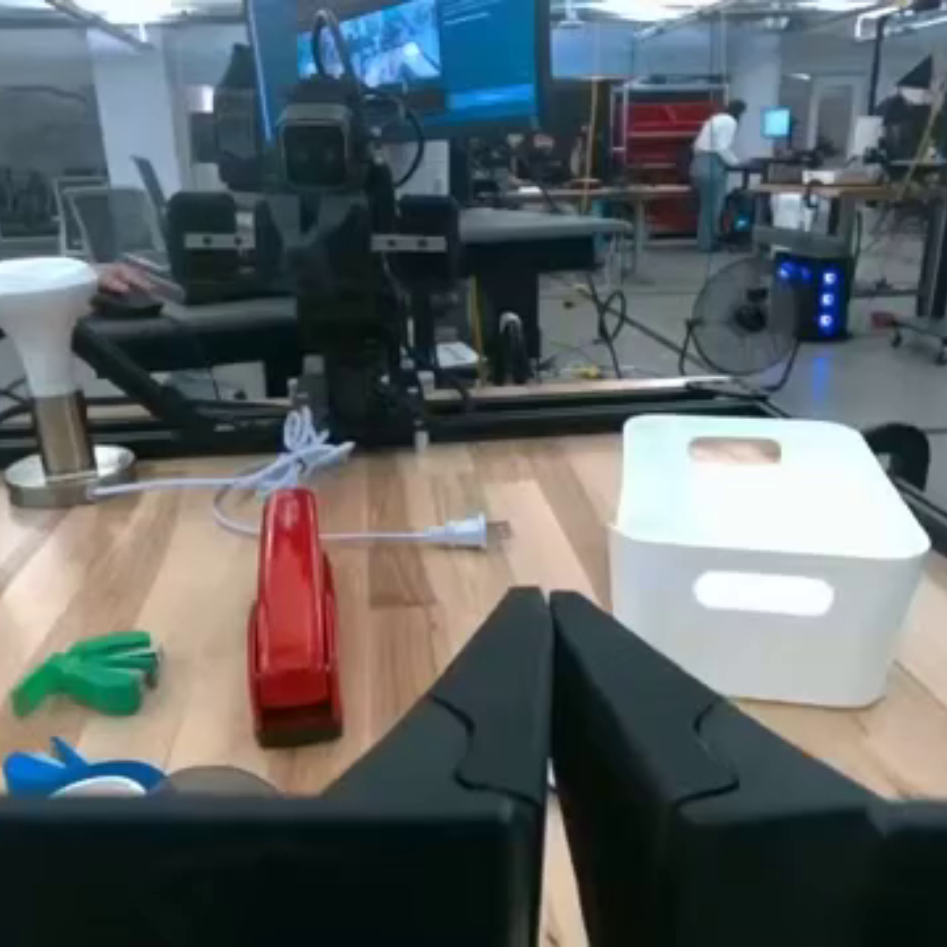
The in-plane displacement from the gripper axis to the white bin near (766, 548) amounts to 119 mm to the right and 103 mm down.
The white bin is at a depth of 377 mm.
